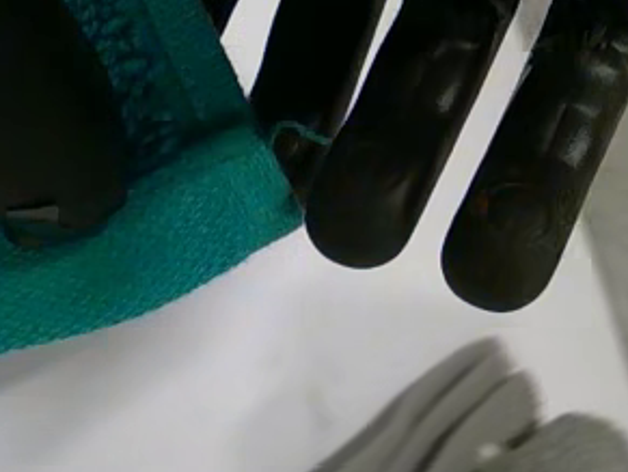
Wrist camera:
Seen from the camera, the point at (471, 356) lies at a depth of 390 mm.
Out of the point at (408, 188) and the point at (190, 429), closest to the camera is the point at (408, 188).
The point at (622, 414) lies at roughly 599 mm from the camera.
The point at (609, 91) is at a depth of 120 mm.
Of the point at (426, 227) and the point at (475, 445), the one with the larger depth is the point at (426, 227).
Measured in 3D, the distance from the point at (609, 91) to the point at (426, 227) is 286 mm.
